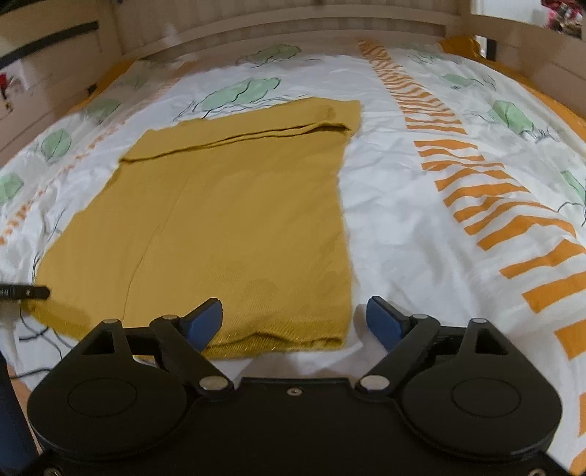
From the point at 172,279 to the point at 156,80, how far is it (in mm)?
1148

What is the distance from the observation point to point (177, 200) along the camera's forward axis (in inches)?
11.27

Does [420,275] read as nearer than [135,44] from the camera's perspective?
Yes

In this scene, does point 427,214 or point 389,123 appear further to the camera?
point 389,123

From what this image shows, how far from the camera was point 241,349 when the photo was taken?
0.509 feet

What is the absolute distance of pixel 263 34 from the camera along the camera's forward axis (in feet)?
3.384

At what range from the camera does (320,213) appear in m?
0.231

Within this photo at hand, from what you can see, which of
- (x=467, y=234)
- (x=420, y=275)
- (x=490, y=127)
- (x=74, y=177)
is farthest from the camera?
(x=74, y=177)

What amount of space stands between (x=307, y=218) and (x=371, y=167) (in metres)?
0.102

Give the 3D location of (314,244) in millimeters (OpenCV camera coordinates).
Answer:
(14, 2, 206)

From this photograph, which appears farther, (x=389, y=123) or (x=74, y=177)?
(x=74, y=177)

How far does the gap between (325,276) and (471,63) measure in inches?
34.47

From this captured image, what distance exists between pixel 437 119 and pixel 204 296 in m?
0.408

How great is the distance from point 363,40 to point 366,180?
3.365 ft

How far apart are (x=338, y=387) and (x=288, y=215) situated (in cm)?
18.9

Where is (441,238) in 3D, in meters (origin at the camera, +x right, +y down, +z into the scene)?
(0.109, -0.002, 0.186)

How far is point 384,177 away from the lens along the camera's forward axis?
0.848ft

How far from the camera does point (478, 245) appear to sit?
0.481 feet

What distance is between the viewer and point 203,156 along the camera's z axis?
36.0cm

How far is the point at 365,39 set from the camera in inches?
35.11

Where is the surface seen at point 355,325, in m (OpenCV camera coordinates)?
(0.035, 0.050, 0.155)

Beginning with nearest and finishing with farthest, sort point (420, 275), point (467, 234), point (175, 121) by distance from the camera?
1. point (420, 275)
2. point (467, 234)
3. point (175, 121)

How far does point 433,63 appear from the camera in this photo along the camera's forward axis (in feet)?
2.114
